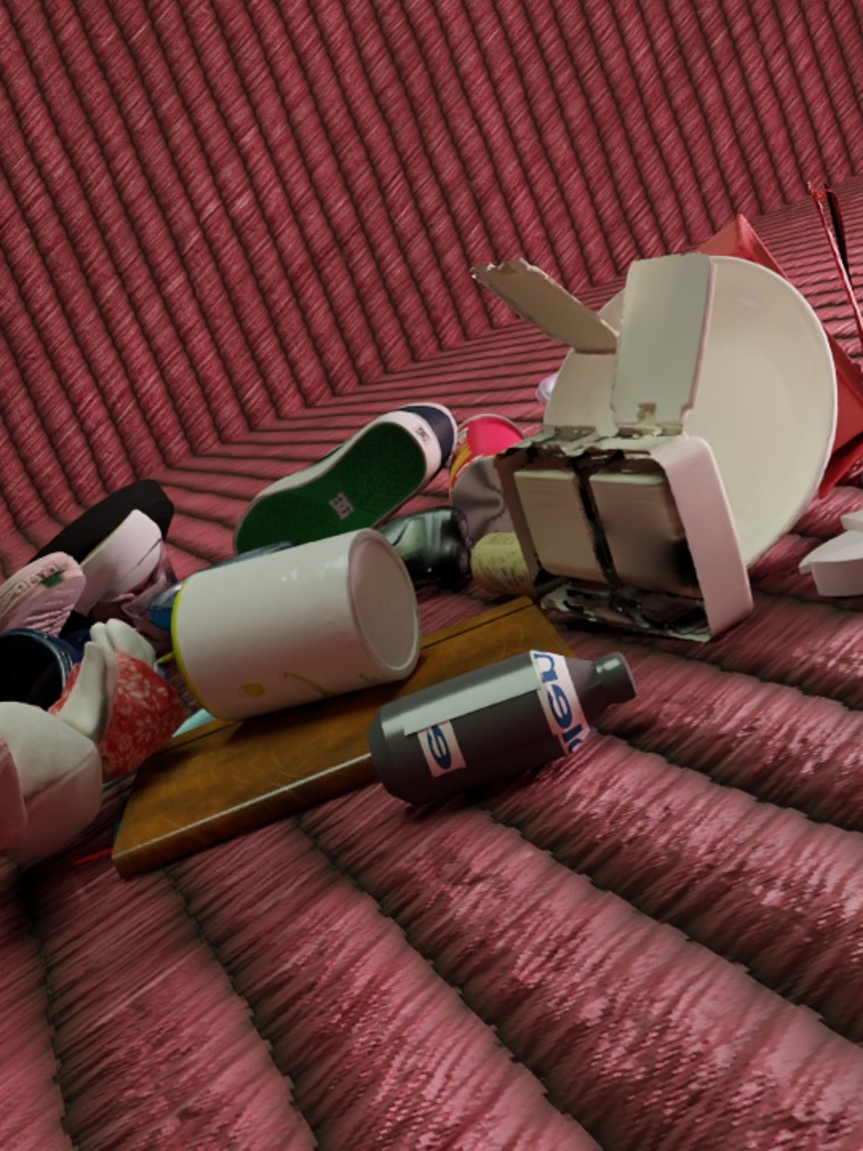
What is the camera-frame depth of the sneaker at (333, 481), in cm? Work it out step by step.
Opposite edges: (235, 551), (452, 415)
Real size across the line of sight ≈ 20.4 cm
Size in the image = √((452 − 235)² + (551 − 415)²) = 256 px
Focal length ≈ 1470 px
Depth = focal length × real size ÷ size in the image = 1470 × 20.4 ÷ 256 = 117.1 cm
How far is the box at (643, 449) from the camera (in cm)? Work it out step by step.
Opposite edges: (643, 260), (690, 640)
Real size across the line of sight ≈ 18.8 cm
Size in the image = √((690 − 643)² + (640 − 260)²) = 383 px
Depth = focal length × real size ÷ size in the image = 1470 × 18.8 ÷ 383 = 72.2 cm
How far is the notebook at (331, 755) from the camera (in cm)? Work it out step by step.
Opposite edges: (115, 834), (573, 650)
Real size across the line of sight ≈ 25.4 cm
Size in the image = √((573 − 115)² + (834 − 650)²) = 494 px
Depth = focal length × real size ÷ size in the image = 1470 × 25.4 ÷ 494 = 75.6 cm
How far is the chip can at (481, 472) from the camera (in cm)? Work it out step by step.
Opposite edges: (486, 413), (469, 546)
Real size across the line of sight ≈ 10.2 cm
Size in the image = √((486 − 469)² + (546 − 413)²) = 134 px
Depth = focal length × real size ÷ size in the image = 1470 × 10.2 ÷ 134 = 111.9 cm
